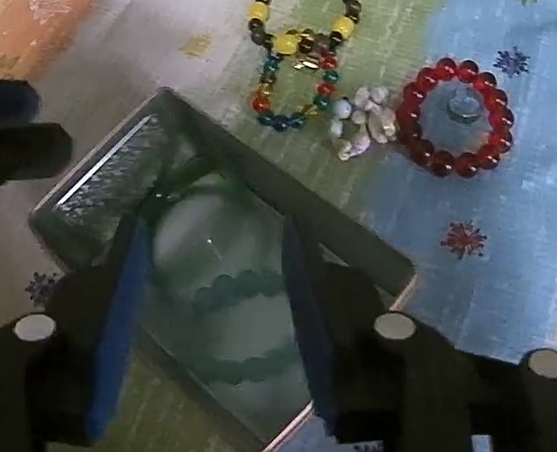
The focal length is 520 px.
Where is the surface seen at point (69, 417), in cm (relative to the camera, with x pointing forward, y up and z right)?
(7.0, -3.0, -2.9)

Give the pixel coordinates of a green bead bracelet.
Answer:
(244, 285)

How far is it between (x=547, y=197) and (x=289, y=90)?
0.530 ft

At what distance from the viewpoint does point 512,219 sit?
25.3 centimetres

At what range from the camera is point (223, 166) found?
0.25 m

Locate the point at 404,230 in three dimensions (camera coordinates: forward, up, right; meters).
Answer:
(0.261, -0.004, 0.064)

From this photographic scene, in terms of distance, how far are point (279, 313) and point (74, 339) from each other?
17.4 centimetres

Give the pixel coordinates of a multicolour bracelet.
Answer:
[295, 90]

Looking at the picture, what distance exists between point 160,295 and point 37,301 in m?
0.07

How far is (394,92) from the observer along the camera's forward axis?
0.29 m

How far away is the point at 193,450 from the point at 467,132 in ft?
0.72

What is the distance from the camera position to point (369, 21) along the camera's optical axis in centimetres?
30.9

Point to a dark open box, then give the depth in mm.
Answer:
(354, 234), 199 mm

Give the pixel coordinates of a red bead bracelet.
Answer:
(455,116)

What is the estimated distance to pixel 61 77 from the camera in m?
0.31

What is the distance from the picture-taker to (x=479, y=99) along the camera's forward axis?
0.28 meters

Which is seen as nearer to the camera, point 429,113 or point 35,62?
point 429,113

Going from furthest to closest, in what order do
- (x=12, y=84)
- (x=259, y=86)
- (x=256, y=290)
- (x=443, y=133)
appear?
(x=259, y=86) > (x=443, y=133) > (x=256, y=290) > (x=12, y=84)

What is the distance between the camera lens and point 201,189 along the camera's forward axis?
274mm

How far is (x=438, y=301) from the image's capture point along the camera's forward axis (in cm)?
24.5

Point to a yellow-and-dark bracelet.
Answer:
(307, 10)

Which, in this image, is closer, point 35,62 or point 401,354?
point 401,354
